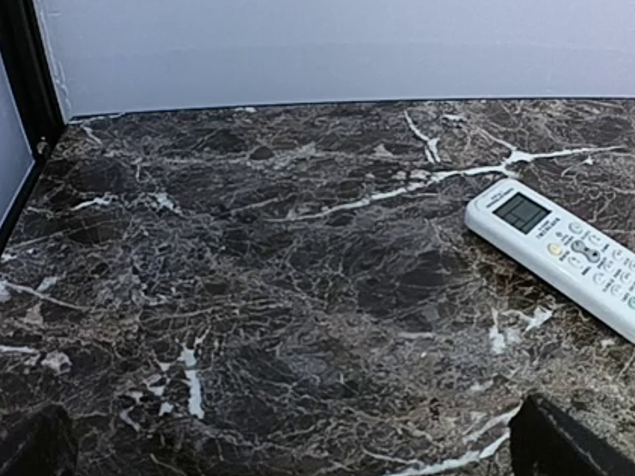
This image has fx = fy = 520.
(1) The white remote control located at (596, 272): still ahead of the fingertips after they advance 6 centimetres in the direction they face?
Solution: Yes.
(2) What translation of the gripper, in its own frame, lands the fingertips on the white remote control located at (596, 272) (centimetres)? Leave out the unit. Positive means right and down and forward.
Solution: 16.0, 6.0, 12.9
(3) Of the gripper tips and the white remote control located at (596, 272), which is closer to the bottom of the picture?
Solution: The gripper tips.
